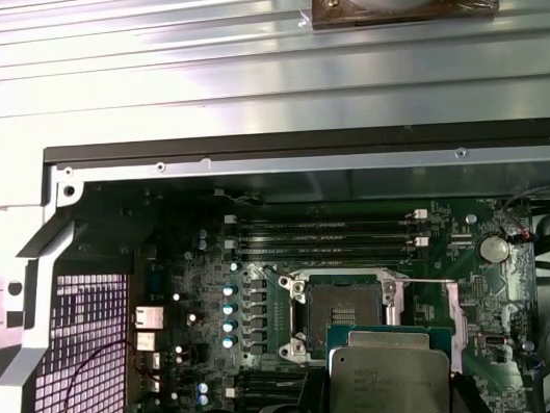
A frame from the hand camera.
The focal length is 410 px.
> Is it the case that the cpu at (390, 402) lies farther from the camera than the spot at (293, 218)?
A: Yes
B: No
B
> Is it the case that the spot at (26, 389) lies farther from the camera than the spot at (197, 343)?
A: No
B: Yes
A
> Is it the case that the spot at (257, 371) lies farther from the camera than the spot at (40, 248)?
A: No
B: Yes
B
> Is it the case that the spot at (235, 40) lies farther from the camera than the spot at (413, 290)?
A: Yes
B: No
A
